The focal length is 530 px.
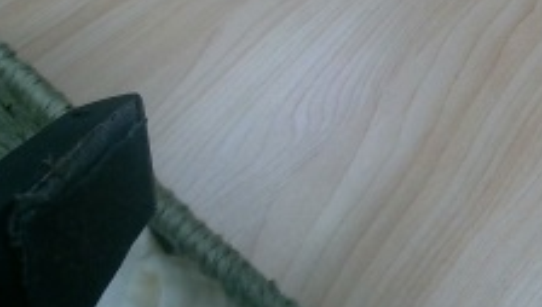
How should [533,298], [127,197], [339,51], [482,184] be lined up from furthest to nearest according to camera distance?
[339,51], [482,184], [533,298], [127,197]

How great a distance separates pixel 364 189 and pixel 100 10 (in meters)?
0.186

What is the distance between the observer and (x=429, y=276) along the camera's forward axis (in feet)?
0.766

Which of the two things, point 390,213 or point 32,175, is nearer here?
point 32,175

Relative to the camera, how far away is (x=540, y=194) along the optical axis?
0.244 m

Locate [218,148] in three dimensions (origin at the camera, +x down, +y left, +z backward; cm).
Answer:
(-0.3, 2.5, -27.2)

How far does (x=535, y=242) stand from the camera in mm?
235

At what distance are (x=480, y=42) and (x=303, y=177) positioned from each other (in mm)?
131

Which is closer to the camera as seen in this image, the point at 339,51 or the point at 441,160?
the point at 441,160

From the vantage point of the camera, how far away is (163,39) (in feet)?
0.999

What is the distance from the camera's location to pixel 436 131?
26.4cm

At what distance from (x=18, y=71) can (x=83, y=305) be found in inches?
4.21

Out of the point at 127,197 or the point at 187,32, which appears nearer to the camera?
the point at 127,197

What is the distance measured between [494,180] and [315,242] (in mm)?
94

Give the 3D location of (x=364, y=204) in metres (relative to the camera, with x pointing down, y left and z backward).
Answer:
(0.024, -0.045, -0.252)

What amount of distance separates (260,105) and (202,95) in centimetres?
3.2

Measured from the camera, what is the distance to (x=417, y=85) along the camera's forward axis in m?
0.277

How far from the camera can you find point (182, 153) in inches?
10.72

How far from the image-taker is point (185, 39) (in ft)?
0.995

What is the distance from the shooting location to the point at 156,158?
0.273m

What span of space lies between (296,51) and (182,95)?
6.6 centimetres

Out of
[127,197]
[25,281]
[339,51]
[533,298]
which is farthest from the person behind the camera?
[339,51]

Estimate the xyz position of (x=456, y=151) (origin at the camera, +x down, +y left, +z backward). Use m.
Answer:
(-0.001, -0.095, -0.259)
